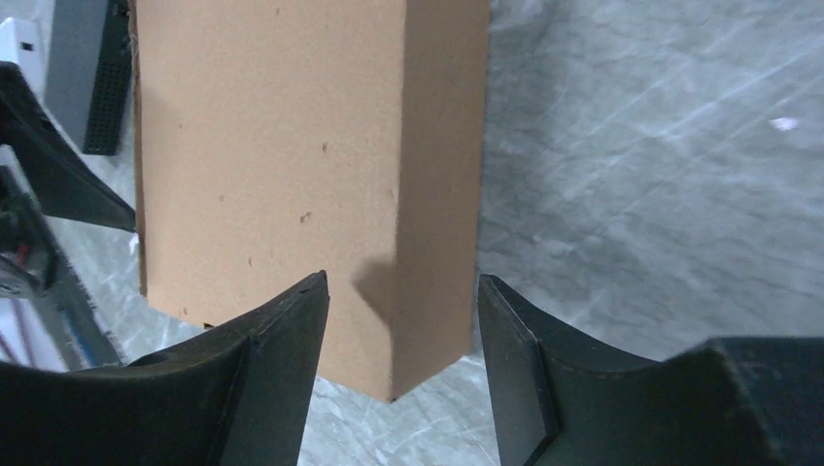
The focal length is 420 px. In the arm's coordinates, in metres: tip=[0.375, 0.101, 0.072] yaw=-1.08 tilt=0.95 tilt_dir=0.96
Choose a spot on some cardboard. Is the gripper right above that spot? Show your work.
Cardboard: at (310, 97)
Where the gripper would land: (413, 281)
Gap right in the picture ~ -0.041 m
Gap up in the picture ~ 0.070 m
Picture right, in the arm's axes = (cos(yaw), sin(yaw)) = (cos(-1.08), sin(-1.08)) = (0.471, -0.882)
Picture up, in the arm's axes = (-sin(yaw), cos(yaw)) = (0.882, 0.471)
Move = gap right * picture right + gap up * picture up = -0.041 * (0.471, -0.882) + 0.070 * (0.882, 0.471) = (0.042, 0.069) m
Goal = tip + move = (0.375, 0.101) + (0.042, 0.069) = (0.417, 0.170) m
Distance to move = sqrt(0.042**2 + 0.069**2) = 0.081 m
Lined up (within 0.02 m)? 0.081 >= 0.02, so no
